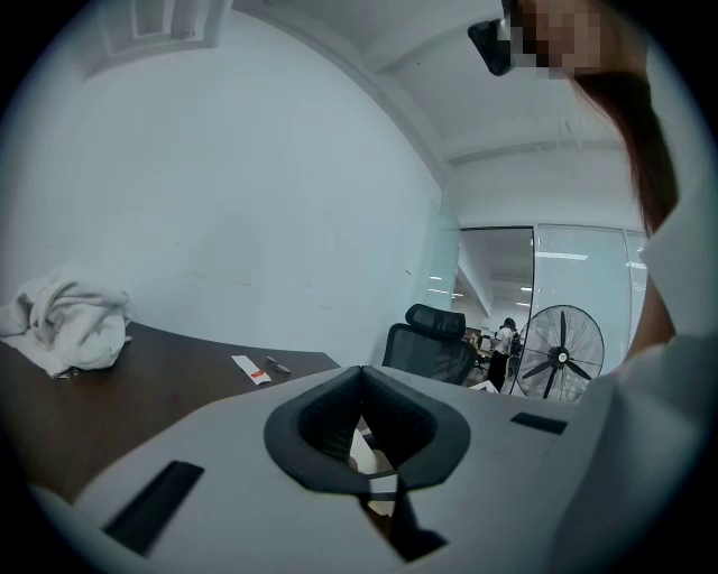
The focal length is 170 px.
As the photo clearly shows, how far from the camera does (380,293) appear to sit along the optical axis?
3.968ft

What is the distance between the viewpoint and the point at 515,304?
4180 millimetres

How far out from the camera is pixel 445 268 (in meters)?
1.89

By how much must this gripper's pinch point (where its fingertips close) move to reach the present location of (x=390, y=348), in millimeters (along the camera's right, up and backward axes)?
(198, -378, -1006)

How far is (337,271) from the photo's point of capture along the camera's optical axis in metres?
0.94

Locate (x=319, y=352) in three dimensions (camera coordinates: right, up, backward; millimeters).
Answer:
(-230, -372, -887)

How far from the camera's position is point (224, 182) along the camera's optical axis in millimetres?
518

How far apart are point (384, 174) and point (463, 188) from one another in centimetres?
202.4

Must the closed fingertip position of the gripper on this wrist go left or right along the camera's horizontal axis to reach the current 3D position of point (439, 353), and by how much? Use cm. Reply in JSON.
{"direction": "right", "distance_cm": 48.1}

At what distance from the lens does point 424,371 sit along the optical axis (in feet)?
3.23

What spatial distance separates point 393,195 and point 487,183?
2.10 m

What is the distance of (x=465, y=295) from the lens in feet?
15.94

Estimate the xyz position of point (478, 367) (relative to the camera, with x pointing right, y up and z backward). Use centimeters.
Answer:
(351.3, -245.2, -420.4)

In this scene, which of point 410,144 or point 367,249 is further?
point 410,144

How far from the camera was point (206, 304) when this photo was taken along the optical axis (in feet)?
1.74

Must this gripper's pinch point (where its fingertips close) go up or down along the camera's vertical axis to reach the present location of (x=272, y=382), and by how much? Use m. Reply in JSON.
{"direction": "down", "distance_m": 0.256}

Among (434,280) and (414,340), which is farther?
(434,280)

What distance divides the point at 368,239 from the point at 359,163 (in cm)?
51.4

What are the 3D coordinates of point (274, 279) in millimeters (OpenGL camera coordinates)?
(-386, 26, -711)

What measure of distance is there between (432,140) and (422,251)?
1.95m

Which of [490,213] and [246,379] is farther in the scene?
[490,213]

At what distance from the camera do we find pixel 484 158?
2085mm

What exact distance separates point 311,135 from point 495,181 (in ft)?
9.01

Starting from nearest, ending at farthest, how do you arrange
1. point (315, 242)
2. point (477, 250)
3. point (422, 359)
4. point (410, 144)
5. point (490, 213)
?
point (315, 242) → point (422, 359) → point (410, 144) → point (490, 213) → point (477, 250)

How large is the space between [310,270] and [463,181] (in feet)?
9.74

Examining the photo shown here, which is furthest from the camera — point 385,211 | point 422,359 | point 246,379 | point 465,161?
point 465,161

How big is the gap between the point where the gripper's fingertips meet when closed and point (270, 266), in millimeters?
725
